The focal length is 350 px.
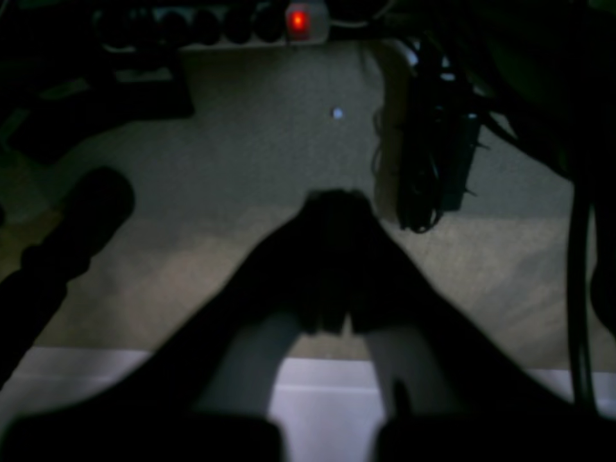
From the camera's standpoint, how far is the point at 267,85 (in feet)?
1.70

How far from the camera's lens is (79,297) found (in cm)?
86.0

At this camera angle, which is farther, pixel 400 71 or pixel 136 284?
pixel 136 284

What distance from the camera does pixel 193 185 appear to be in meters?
0.64

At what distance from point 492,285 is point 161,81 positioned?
72.2 cm

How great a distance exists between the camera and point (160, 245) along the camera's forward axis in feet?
2.41

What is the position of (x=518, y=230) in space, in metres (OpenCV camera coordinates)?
(0.400, -0.002, 0.638)

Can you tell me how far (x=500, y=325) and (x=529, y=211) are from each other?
1.059 ft

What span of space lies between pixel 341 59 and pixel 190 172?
0.32 meters

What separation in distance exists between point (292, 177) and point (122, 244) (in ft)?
1.31

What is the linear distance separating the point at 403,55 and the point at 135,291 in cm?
74.3

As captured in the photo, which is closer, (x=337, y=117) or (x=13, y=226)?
(x=337, y=117)

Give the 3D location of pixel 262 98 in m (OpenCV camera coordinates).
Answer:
(-0.068, -0.200, 0.532)

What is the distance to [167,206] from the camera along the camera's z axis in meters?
0.67

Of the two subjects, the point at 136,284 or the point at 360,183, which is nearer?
the point at 360,183

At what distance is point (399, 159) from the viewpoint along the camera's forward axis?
0.56 metres

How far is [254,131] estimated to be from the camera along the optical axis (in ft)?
1.85

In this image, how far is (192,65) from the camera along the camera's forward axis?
20.14 inches

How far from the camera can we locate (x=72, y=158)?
629mm

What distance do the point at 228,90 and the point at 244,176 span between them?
0.14 meters

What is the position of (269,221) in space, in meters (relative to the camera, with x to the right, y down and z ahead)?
(-0.071, -0.018, 0.668)
